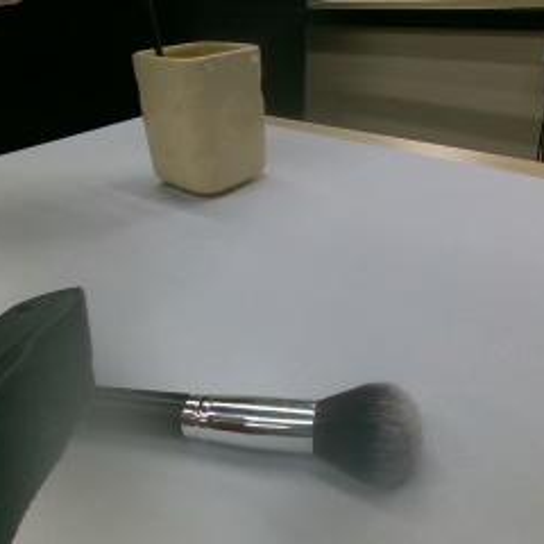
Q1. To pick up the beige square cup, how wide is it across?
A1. Side to side, the width of the beige square cup is about 9.7 cm.

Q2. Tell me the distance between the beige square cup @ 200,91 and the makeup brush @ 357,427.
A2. The real-world distance between the beige square cup @ 200,91 and the makeup brush @ 357,427 is approximately 28.2 cm.

